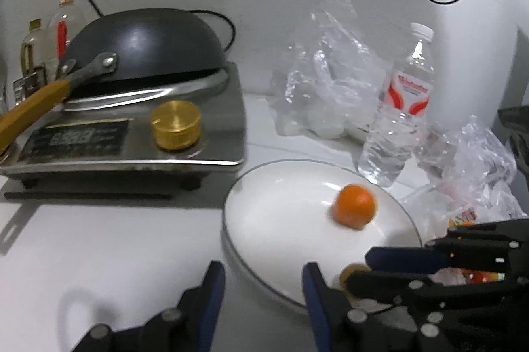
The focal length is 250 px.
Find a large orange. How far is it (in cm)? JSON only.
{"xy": [354, 208], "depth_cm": 21.9}
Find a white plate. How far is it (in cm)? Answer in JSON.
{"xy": [279, 226], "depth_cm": 21.8}
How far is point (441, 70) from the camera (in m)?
0.507
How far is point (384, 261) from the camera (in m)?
0.152
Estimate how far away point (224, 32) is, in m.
0.455
